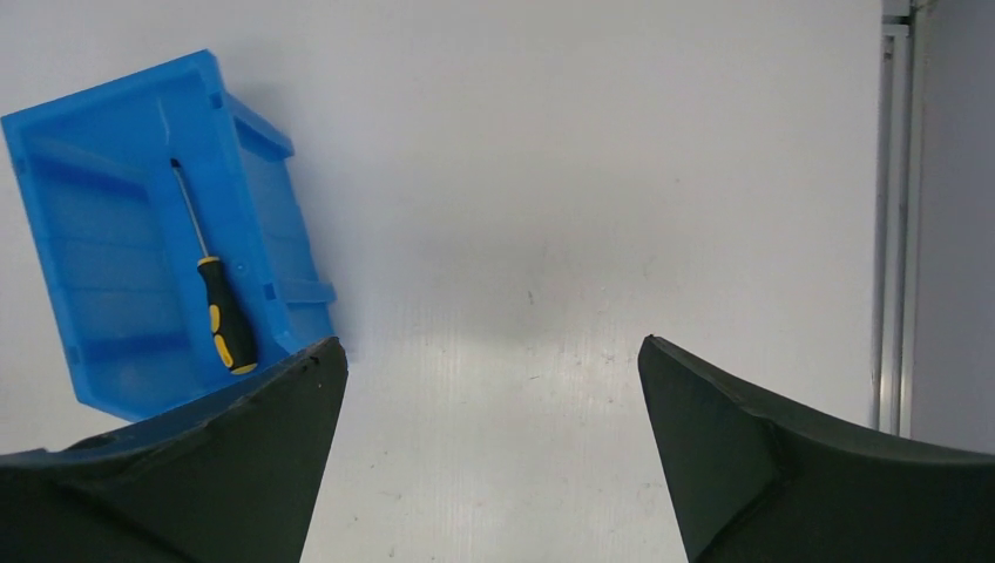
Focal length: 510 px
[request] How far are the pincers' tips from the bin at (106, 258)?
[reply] 37.7 cm
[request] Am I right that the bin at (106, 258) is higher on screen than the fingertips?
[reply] Yes
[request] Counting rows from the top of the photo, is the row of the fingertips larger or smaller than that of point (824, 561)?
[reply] Smaller
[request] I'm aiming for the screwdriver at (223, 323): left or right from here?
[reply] Left
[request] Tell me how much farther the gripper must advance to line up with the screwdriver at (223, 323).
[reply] 15.7 cm
